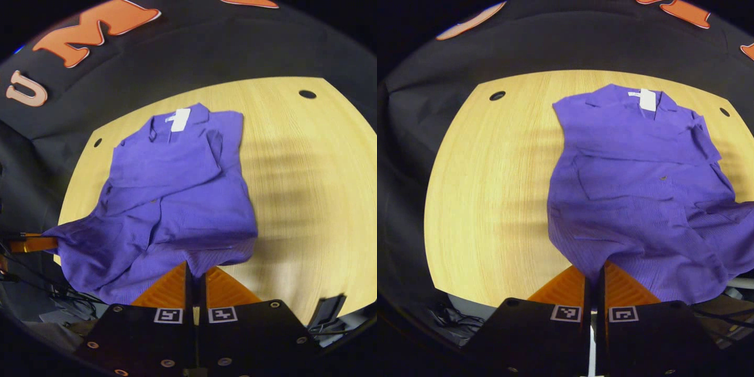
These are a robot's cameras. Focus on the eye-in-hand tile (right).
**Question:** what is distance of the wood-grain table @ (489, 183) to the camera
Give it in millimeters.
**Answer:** Approx. 340 mm

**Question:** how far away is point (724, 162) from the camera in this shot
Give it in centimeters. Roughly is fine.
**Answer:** Approx. 33 cm

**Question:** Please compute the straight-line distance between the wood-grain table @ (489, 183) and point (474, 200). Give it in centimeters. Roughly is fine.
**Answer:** Approx. 5 cm

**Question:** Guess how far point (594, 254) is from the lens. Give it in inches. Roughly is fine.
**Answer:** Approx. 5 in

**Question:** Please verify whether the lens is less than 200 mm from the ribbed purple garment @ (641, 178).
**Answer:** No

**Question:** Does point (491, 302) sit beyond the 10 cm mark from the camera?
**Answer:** Yes

